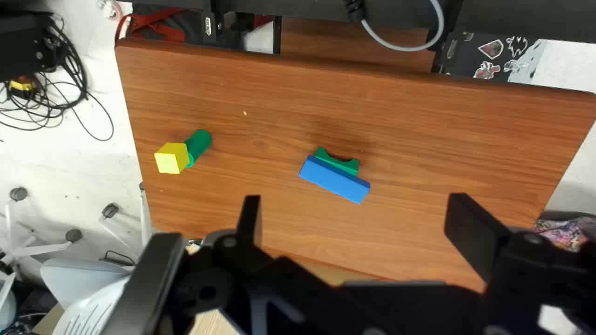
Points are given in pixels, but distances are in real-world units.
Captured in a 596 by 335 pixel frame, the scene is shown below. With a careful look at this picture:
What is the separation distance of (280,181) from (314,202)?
63mm

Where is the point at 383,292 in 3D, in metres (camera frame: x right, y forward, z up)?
(0.023, 0.093, -0.034)

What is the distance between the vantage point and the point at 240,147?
50.7 centimetres

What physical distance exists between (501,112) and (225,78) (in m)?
0.340

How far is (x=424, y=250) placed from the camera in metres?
0.522

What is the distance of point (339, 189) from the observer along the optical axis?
0.442 meters

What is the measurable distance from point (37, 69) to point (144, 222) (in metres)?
0.772

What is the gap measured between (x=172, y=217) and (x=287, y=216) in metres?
0.219

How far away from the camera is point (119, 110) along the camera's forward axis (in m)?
1.418

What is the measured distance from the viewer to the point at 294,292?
83 millimetres

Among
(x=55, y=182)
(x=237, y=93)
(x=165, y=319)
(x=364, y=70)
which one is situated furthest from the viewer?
(x=55, y=182)

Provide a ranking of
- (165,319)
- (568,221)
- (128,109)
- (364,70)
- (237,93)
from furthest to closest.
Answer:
(568,221) → (128,109) → (237,93) → (364,70) → (165,319)

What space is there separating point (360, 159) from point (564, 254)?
357 millimetres

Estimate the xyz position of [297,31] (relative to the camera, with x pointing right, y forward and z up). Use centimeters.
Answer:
(-0.2, 59.7, 24.1)

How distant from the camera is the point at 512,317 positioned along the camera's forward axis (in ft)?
0.240

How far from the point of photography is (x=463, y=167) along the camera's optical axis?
43.9 cm

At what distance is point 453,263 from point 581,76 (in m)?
0.906

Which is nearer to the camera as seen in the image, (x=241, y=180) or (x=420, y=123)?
(x=420, y=123)

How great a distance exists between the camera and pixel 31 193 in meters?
1.825

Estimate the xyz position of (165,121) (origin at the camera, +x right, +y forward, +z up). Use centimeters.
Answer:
(-19.9, 51.0, 7.1)

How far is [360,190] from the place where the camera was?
0.437 meters

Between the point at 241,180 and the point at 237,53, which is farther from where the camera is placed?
the point at 241,180

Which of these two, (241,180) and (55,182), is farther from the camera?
(55,182)
